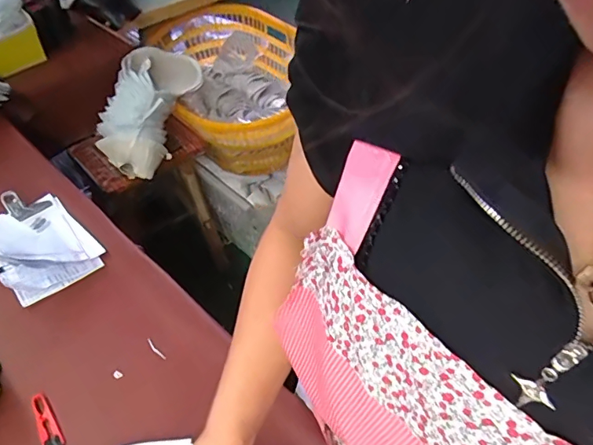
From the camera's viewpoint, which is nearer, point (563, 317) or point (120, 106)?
point (563, 317)

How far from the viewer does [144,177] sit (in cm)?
113.3

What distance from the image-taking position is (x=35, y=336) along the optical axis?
0.659m

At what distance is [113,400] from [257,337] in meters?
0.314

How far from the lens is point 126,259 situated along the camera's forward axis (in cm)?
78.4

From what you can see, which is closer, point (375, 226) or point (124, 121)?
point (375, 226)

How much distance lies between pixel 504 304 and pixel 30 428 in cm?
63.1

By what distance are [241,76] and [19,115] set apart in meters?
0.716

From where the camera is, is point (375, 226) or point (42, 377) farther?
point (42, 377)

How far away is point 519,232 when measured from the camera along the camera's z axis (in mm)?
202

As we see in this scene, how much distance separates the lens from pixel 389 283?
24.2cm

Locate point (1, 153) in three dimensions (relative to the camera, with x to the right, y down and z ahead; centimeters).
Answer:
(-68.1, -16.0, 98.6)

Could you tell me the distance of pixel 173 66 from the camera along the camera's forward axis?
4.033 feet

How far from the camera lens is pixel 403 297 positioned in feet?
0.785

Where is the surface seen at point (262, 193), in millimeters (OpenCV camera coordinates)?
(-113, -92, 1449)

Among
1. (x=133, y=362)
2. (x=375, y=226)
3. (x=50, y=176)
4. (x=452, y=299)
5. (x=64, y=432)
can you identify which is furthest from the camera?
(x=50, y=176)

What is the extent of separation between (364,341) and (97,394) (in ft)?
1.661

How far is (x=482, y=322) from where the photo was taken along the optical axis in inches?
8.61

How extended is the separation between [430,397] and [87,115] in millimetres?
1242

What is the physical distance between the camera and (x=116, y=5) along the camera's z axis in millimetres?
1199

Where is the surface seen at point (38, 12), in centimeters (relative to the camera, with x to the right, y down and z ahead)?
(-64.6, -52.5, 110.1)

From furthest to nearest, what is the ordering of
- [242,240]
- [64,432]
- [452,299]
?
[242,240] > [64,432] > [452,299]

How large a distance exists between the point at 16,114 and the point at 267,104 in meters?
0.733
